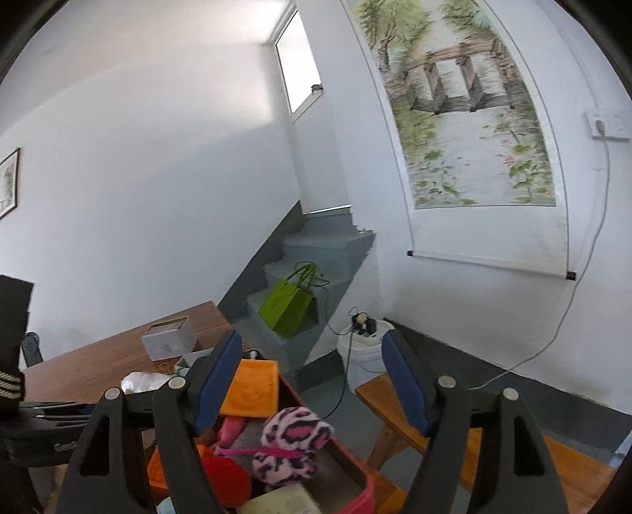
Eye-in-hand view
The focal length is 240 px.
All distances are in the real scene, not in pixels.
Going straight from pixel (129, 293) to pixel (202, 225) covers 0.8 metres.
The camera's distance to pixel (331, 263) is greater than its distance to pixel (512, 249) by 0.8 metres.
Pixel (129, 293) is at a depth of 1.5 metres.
Behind pixel (350, 433), at a greater camera distance, sits pixel (347, 131), by 0.3 metres.
